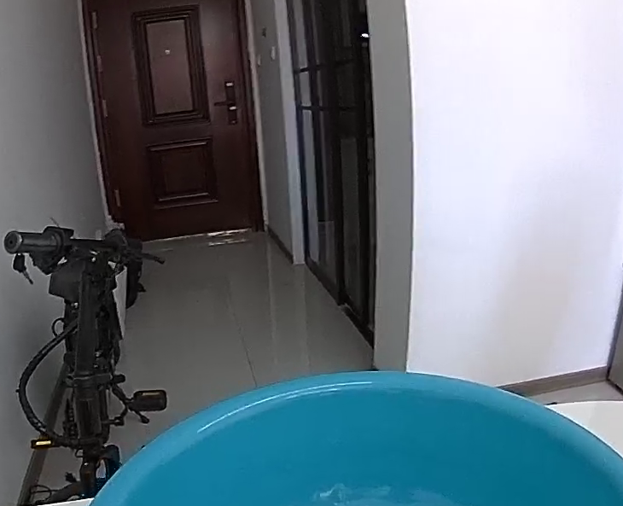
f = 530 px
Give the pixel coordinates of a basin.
(154, 484)

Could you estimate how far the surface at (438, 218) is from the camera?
Roughly 1.56 metres.

